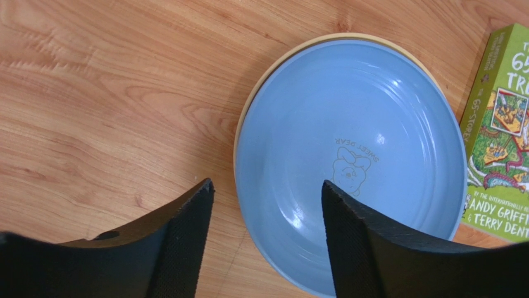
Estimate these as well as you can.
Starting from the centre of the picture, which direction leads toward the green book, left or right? right
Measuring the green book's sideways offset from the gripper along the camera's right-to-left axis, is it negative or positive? negative
